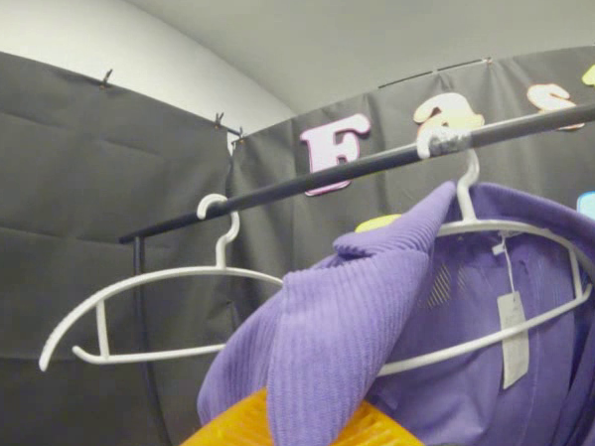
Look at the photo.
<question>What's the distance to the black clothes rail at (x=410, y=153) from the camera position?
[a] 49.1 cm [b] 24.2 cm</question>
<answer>b</answer>
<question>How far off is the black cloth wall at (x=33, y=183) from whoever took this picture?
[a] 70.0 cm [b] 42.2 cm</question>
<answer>a</answer>
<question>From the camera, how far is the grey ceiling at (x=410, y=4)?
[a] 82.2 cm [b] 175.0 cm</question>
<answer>b</answer>
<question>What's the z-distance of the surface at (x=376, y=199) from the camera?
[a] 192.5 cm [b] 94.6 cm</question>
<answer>b</answer>
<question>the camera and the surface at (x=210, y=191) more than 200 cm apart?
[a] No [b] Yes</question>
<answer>a</answer>
